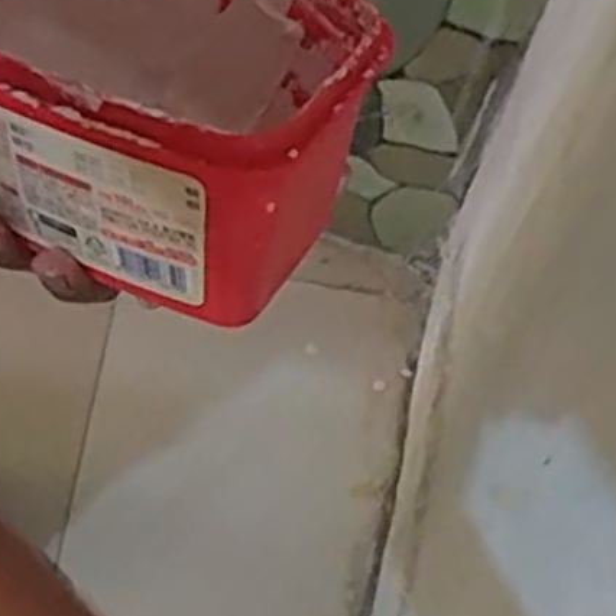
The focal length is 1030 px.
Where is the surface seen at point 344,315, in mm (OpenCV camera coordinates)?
(52, 11, 1480)

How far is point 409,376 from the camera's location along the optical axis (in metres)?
1.43

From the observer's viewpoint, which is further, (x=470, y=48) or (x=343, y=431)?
(x=343, y=431)

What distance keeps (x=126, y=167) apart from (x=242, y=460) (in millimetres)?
1158

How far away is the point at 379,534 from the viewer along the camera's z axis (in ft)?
4.32

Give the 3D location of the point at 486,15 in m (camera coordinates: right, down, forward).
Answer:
(0.198, -0.324, 1.138)

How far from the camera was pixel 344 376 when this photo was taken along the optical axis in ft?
4.65

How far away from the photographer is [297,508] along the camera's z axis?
1.38m

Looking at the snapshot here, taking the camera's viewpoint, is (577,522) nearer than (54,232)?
No

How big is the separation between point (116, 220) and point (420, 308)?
46.67 inches

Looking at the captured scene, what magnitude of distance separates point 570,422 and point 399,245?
35.10 inches

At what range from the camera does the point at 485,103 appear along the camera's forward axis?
125.6 cm

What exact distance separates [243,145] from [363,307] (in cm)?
121.4

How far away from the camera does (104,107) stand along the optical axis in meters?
0.28

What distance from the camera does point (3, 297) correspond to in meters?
1.36

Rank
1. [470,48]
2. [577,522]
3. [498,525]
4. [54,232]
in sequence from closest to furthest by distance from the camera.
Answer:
1. [54,232]
2. [577,522]
3. [498,525]
4. [470,48]

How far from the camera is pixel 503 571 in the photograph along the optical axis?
0.66 meters

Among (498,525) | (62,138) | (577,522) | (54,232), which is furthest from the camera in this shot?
(498,525)

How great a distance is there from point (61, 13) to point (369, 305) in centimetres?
112.4

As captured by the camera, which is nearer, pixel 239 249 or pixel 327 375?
pixel 239 249

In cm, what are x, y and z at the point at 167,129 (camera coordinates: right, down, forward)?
(-3.9, -4.9, 28.0)

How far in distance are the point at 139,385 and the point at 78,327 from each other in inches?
6.60

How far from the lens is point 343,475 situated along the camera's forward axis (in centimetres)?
136.5
